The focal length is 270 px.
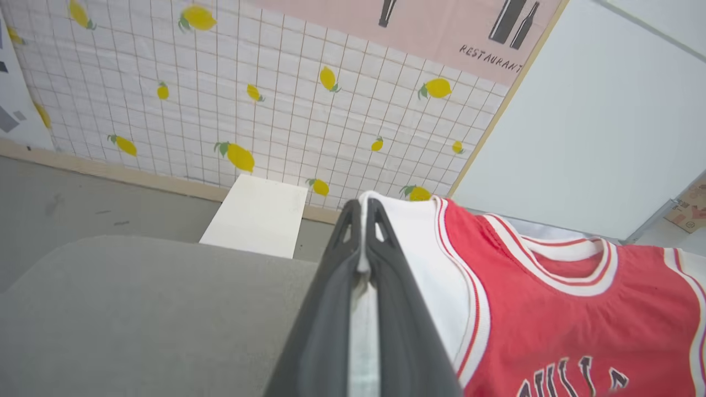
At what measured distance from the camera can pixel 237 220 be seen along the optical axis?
0.719 m

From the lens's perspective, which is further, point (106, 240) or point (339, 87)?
point (339, 87)

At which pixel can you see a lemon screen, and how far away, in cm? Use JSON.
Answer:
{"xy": [220, 111], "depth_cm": 73.2}

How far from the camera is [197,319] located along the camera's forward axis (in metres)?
0.303

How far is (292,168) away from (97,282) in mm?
577

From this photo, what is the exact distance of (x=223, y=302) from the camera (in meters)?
0.327

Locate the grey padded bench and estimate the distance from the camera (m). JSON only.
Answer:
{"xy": [138, 320], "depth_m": 0.287}

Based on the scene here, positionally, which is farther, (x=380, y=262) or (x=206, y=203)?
(x=206, y=203)

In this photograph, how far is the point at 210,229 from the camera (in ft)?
2.217

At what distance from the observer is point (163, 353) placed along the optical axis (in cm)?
26.6

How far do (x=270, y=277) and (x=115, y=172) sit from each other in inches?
32.49

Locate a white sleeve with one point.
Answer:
(425, 248)

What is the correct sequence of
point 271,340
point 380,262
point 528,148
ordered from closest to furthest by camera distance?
point 380,262 < point 271,340 < point 528,148

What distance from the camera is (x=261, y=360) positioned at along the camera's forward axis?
11.24 inches

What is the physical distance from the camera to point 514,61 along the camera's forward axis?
67.0cm

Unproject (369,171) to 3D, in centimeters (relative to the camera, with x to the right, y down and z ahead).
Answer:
(5.7, -5.4, 86.0)

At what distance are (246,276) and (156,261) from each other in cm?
12.2

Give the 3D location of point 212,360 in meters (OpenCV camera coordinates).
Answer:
(-0.146, 0.181, 0.274)

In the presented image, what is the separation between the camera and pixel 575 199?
1187 millimetres

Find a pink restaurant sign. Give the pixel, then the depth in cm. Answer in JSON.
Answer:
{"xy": [485, 49], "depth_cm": 65.3}

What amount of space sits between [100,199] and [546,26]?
133.5 centimetres
